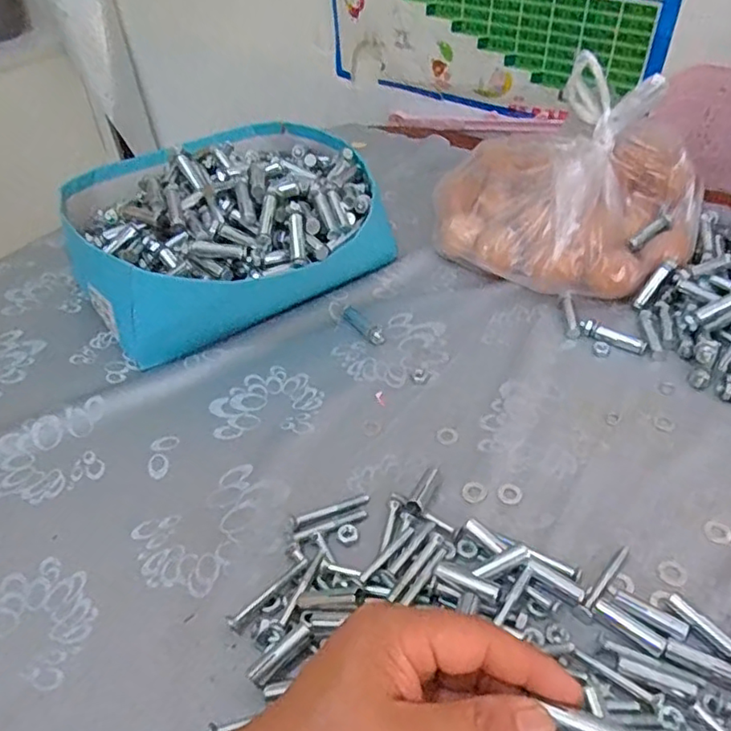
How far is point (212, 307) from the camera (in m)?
0.53
